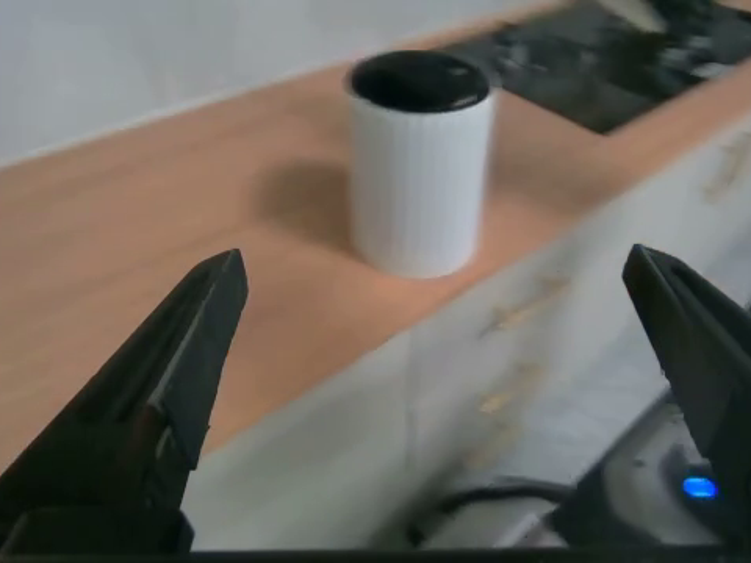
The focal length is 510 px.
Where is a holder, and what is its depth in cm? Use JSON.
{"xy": [421, 157], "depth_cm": 46.6}
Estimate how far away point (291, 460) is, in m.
0.57
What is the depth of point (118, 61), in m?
0.75
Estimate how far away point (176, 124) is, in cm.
81.2
